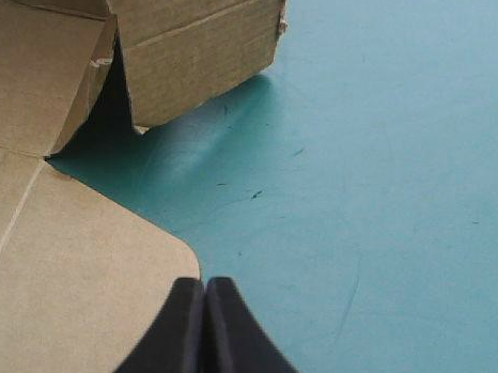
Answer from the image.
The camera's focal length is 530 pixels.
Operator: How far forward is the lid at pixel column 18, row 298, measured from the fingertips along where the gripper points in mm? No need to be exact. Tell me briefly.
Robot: Approximately 104 millimeters.
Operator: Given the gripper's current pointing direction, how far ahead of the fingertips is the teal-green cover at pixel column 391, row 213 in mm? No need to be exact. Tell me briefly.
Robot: About 129 millimeters.
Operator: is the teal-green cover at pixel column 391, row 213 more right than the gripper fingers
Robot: Yes.
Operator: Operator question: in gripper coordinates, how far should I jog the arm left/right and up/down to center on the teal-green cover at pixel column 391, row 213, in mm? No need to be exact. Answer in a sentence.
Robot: You'd move 91 millimeters right and 33 millimeters down.
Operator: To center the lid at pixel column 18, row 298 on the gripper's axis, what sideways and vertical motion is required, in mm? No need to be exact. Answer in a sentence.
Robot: Move the gripper 84 millimeters left and 65 millimeters down.
